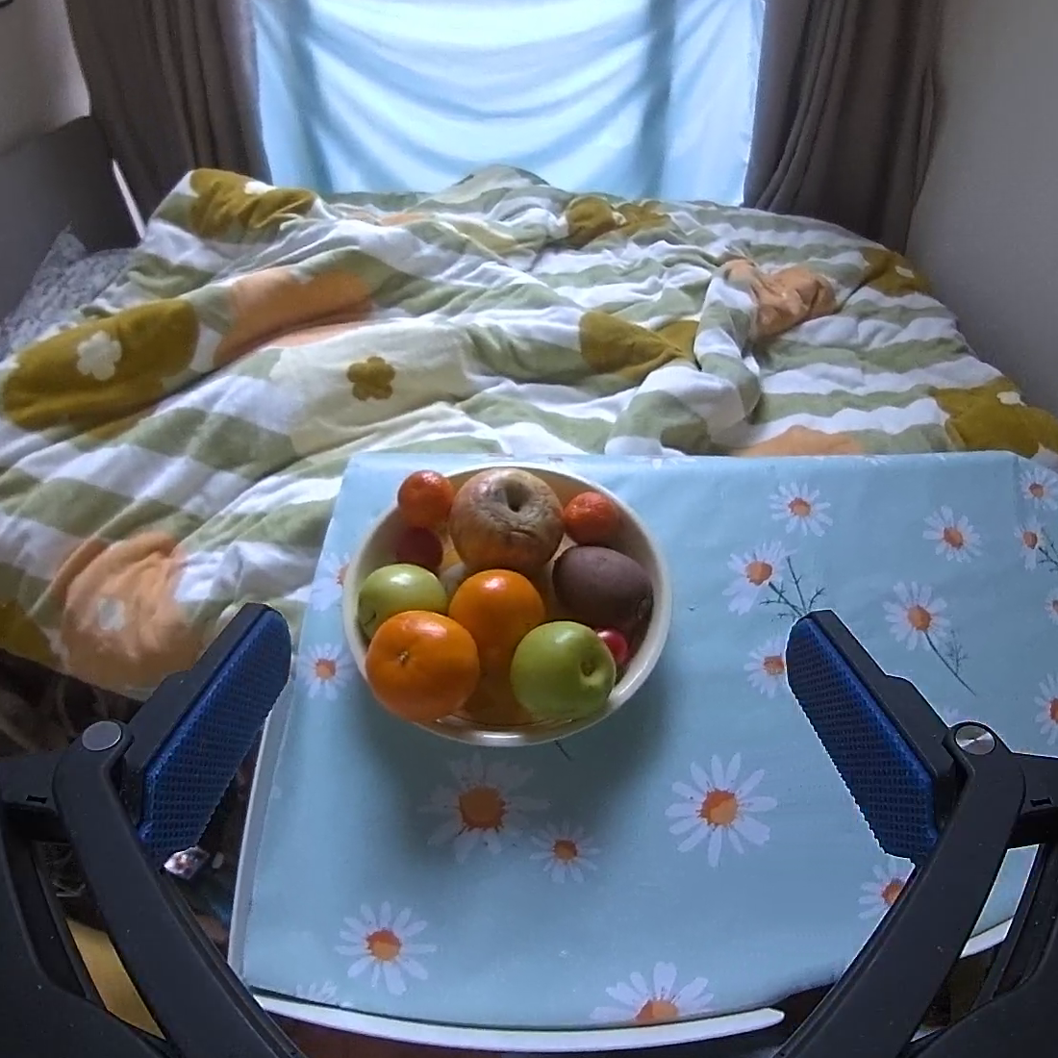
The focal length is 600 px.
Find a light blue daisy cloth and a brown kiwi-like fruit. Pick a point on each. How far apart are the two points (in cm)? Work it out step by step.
Light blue daisy cloth: pixel (794, 879), depth ≈ 24.0 cm
Brown kiwi-like fruit: pixel (604, 582), depth ≈ 34.4 cm
Offset across the image ≈ 19.1 cm
Depth offset = 34.4 - 24.0 = 10.4 cm
Straight-line distance = √(offset across the image² + depth offset²) = √(19.1² + 10.4²) = 21.7 cm
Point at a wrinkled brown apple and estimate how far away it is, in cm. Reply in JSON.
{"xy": [508, 517], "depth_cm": 34.7}
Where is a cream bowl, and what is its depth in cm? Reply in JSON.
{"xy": [657, 623], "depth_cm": 33.3}
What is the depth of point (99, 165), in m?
1.090
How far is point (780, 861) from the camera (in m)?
0.250
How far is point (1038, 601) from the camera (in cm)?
35.3
